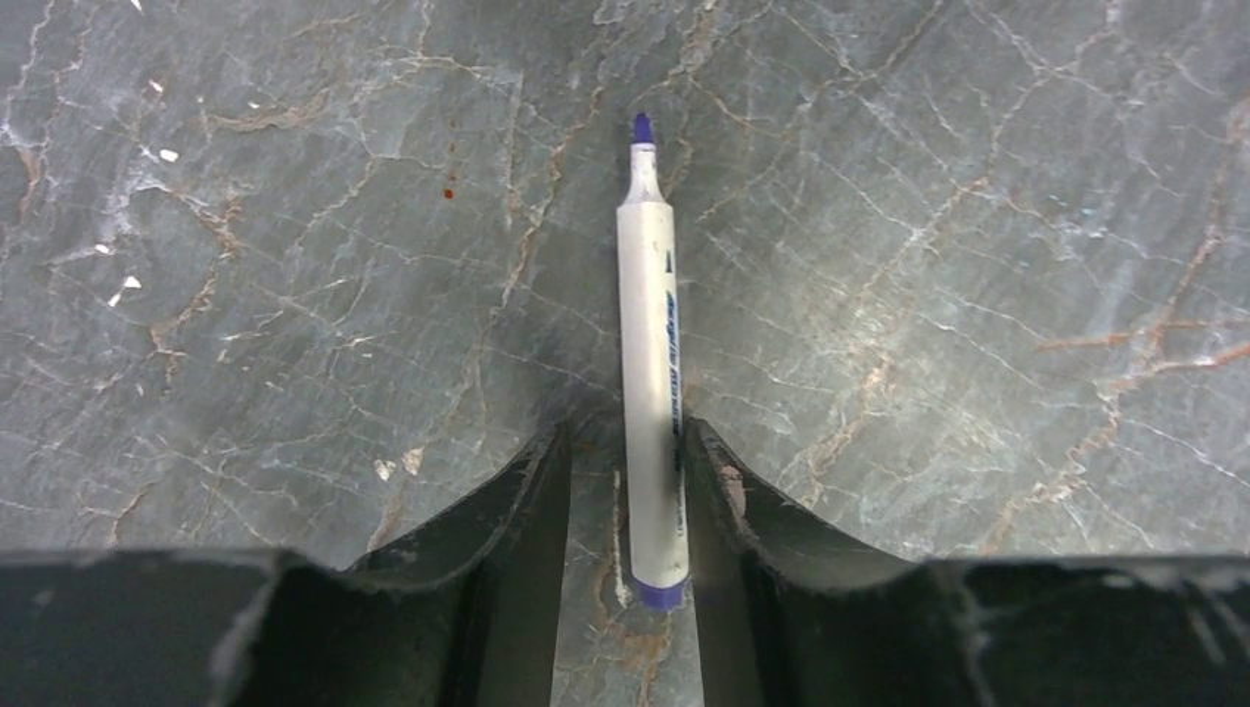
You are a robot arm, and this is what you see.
true length of the white pen @ [647, 339] (inches)	4
the white pen @ [647, 339] distance from viewpoint (inches)	6
